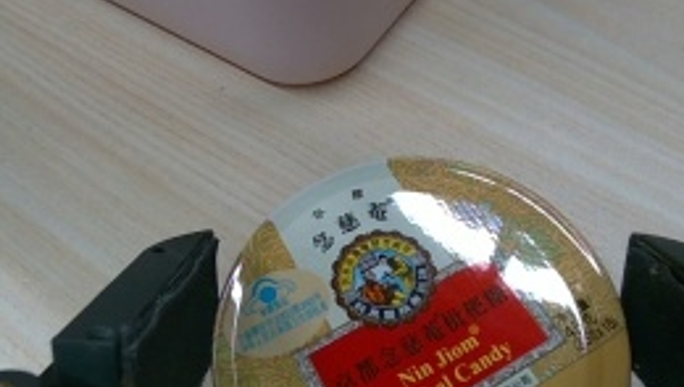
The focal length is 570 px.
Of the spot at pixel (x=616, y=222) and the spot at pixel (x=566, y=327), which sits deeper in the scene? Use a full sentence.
Looking at the spot at pixel (x=616, y=222) and the spot at pixel (x=566, y=327), the one further back is the spot at pixel (x=616, y=222).

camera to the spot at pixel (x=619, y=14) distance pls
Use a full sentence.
The camera is separated from the spot at pixel (x=619, y=14) by 6.2 in.

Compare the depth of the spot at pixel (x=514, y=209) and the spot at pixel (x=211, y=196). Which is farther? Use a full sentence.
For the spot at pixel (x=514, y=209) versus the spot at pixel (x=211, y=196), the deeper object is the spot at pixel (x=211, y=196).

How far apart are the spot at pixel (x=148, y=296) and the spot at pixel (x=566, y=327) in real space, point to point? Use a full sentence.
Going straight from the spot at pixel (x=148, y=296) to the spot at pixel (x=566, y=327) covers 2.5 in.

